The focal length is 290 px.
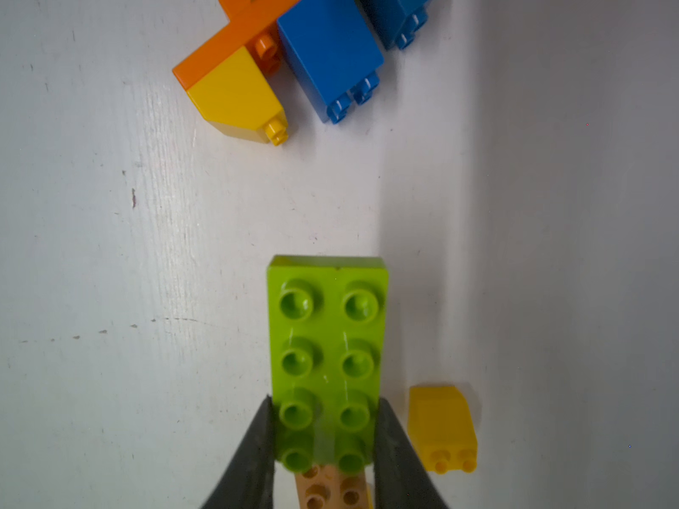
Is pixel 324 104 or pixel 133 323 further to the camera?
pixel 133 323

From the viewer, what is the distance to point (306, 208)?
6.51 inches

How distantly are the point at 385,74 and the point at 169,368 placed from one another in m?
0.21

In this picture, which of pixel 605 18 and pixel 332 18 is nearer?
pixel 332 18

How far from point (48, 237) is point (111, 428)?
11.6 centimetres

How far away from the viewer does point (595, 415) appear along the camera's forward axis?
0.708ft

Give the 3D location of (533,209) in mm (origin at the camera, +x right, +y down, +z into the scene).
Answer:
(117, -26, 183)

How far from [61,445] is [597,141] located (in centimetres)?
37.5

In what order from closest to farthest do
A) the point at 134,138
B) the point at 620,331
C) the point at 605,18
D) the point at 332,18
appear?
the point at 332,18
the point at 134,138
the point at 605,18
the point at 620,331

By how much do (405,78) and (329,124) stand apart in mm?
47

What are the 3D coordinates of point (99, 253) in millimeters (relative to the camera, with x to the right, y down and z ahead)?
(-138, -1, 155)

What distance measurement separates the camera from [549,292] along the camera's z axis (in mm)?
194

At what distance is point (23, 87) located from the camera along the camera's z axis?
0.449ft

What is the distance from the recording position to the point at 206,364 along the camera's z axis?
6.83 inches

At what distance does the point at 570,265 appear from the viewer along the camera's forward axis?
193 millimetres

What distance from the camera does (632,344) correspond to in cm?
20.9

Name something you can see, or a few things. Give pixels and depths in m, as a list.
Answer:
- lime lego brick (328, 343): 0.084 m

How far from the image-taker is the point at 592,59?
172mm
